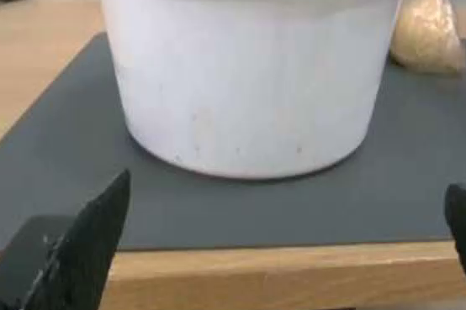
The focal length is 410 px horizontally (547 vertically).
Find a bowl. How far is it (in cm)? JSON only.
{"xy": [246, 53], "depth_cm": 22.9}
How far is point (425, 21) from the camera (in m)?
0.440
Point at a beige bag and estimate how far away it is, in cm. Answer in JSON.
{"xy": [427, 30], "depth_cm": 43.7}
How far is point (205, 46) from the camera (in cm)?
22.8
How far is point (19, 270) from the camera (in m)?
0.086
